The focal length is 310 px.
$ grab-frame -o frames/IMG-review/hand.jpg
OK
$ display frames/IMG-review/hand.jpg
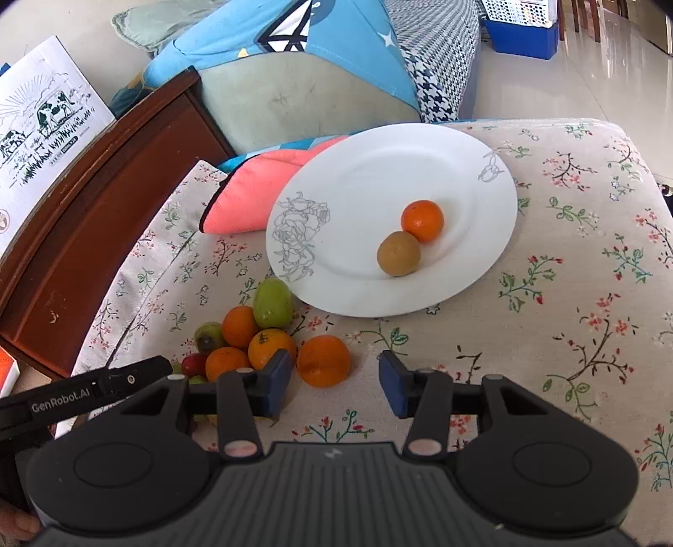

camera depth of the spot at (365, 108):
35 centimeters
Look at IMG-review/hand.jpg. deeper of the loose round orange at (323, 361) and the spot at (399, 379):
The loose round orange at (323, 361)
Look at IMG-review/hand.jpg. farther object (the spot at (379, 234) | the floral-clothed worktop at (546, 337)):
The spot at (379, 234)
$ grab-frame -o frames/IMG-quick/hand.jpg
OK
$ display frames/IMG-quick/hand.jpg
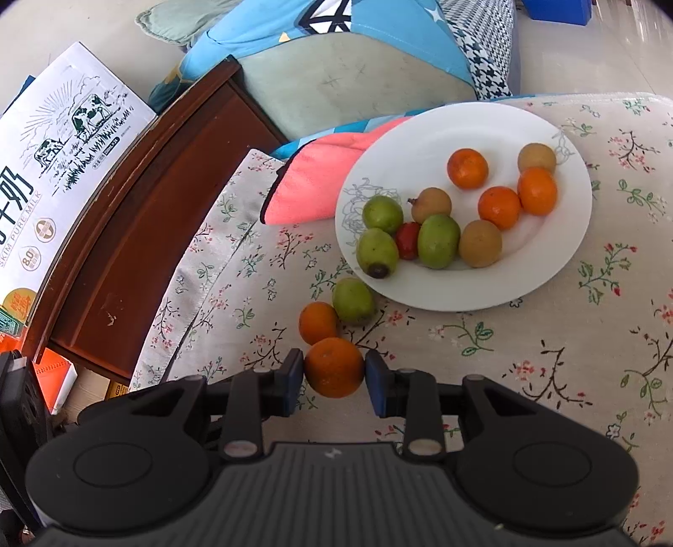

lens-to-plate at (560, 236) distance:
15 centimeters
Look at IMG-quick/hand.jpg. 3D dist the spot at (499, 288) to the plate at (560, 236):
5 centimeters
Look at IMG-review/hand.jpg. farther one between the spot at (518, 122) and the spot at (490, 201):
The spot at (518, 122)
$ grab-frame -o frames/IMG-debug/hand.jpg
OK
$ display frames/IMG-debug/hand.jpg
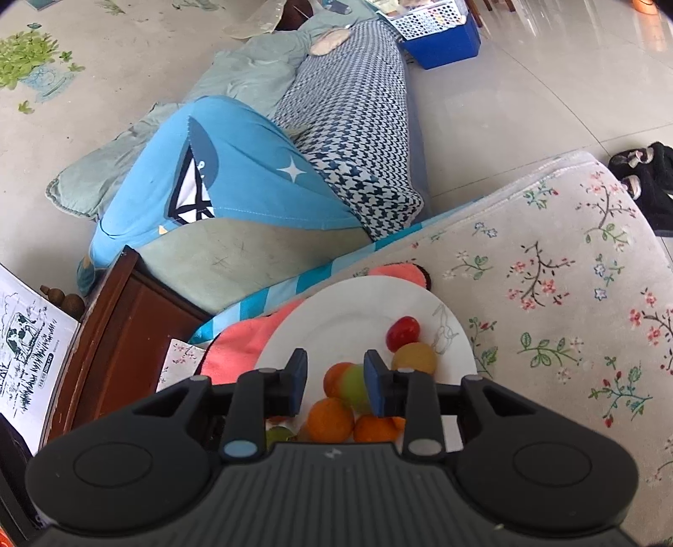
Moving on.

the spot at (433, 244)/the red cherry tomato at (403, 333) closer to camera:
The red cherry tomato at (403, 333)
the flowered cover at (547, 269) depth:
19 centimeters
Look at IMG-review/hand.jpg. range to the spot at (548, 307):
16 centimeters
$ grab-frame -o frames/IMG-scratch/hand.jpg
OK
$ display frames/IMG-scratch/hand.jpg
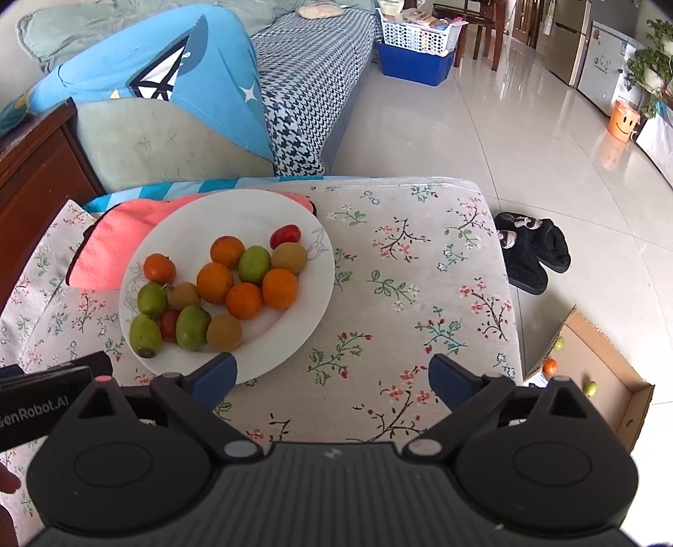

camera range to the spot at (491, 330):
24 centimeters
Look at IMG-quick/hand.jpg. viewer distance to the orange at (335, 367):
13 centimeters
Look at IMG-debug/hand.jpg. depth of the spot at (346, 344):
25 centimeters
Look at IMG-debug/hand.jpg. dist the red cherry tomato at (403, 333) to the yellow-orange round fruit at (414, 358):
2 centimeters
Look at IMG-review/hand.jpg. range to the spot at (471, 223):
20 centimeters
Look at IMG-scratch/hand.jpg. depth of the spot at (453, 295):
26 centimeters
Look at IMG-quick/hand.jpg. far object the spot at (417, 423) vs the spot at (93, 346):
The spot at (93, 346)
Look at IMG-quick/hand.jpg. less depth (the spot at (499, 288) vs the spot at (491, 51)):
The spot at (499, 288)
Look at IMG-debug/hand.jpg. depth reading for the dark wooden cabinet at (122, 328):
38 centimeters
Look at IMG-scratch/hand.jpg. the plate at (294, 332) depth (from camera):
23 centimeters
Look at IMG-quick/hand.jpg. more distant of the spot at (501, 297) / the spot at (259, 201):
The spot at (259, 201)
